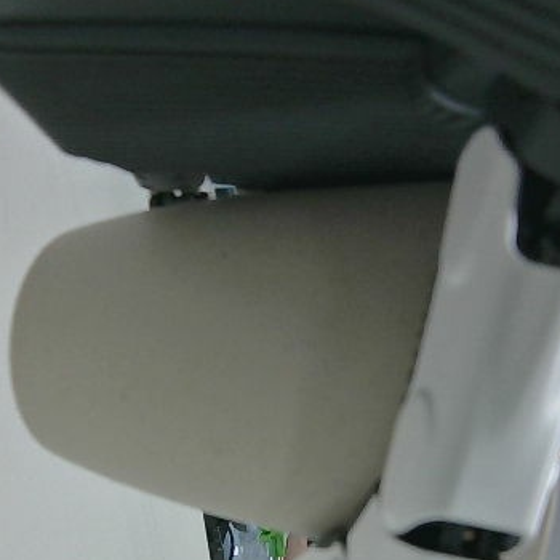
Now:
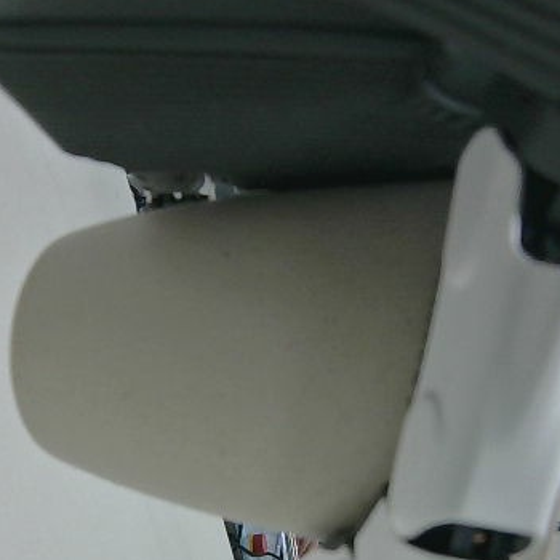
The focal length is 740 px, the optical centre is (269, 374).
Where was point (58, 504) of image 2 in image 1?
[43, 530]
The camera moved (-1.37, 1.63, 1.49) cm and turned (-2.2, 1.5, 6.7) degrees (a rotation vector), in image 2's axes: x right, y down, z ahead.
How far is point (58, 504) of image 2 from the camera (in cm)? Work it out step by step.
In image 1: (43, 530)
Lens distortion: small
Corrected for the turn = (43, 530) rotated by (2.2, -1.5, -6.7) degrees = (42, 528)
Shift in y = 528 − 504 = 24 px
Pixels from centre = 528 − 374 = 154 px
Depth = (focal length × move down − pixels from centre × move ahead) ÷ shift = (740 × 1.63 − 154 × 1.49) ÷ 24 = (1206.2 − 229.46) ÷ 24 = 976.74 ÷ 24 = 40.7 cm
